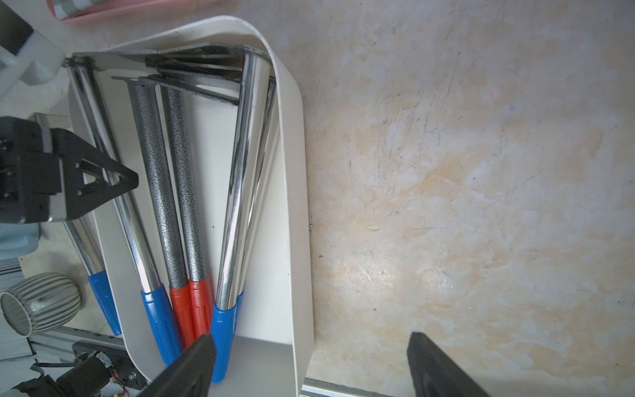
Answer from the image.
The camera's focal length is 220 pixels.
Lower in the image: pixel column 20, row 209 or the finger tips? The finger tips.
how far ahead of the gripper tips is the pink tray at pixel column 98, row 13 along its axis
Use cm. 29.8 cm.
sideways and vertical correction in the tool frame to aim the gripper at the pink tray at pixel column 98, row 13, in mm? Left: 282 mm and up: 171 mm.
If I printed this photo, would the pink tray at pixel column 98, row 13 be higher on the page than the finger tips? Yes.
